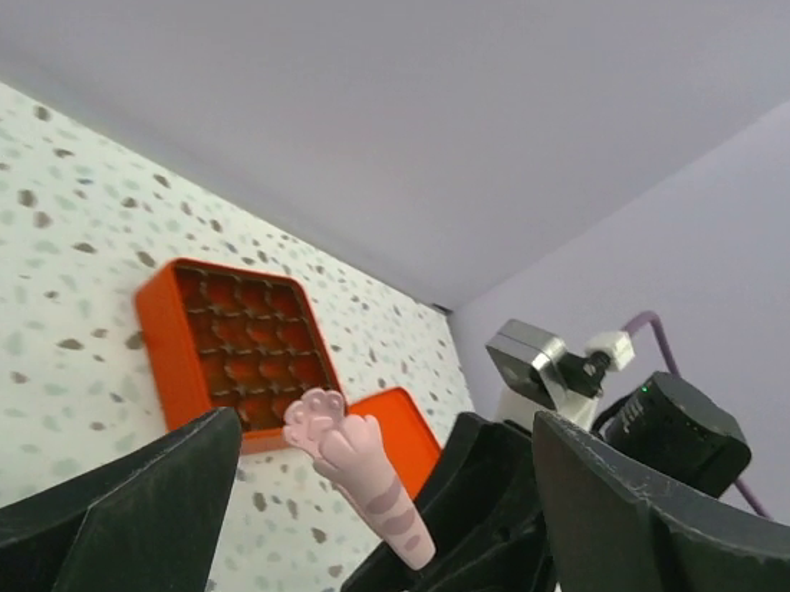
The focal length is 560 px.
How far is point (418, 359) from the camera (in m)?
0.92
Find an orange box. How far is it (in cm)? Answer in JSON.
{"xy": [231, 334], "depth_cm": 55.3}
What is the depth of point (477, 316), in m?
1.12
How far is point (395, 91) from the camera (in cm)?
68.0
